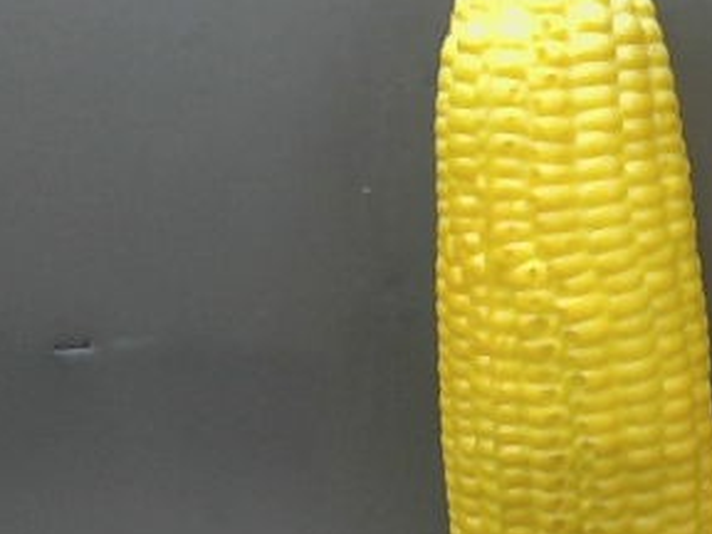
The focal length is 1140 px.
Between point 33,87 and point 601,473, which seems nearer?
point 601,473

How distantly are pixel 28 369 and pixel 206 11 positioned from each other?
94mm

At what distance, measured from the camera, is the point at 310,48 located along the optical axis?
0.227 meters

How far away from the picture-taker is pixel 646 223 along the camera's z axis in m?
0.181

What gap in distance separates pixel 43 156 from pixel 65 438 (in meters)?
0.065

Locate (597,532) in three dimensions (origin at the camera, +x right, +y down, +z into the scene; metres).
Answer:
(0.041, 0.045, 0.193)

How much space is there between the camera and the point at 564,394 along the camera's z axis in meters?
0.187

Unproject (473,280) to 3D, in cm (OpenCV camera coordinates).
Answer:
(2.0, 0.2, 19.2)

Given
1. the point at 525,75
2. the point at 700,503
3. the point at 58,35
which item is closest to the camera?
the point at 525,75

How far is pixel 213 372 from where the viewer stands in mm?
257

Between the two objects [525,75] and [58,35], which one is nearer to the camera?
[525,75]

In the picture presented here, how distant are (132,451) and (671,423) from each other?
13.0 centimetres

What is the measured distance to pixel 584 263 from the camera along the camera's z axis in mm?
181

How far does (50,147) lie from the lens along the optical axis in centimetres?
25.1

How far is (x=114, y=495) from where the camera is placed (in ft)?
0.903

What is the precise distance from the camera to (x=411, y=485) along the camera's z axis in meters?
0.252

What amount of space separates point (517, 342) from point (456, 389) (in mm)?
19

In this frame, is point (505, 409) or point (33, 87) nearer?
point (505, 409)

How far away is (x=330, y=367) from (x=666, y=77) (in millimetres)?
100

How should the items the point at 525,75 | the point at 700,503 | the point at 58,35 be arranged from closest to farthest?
the point at 525,75
the point at 700,503
the point at 58,35

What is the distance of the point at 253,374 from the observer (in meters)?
0.254

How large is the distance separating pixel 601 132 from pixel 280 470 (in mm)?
119

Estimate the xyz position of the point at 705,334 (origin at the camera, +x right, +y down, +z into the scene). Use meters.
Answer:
(0.061, 0.012, 0.197)
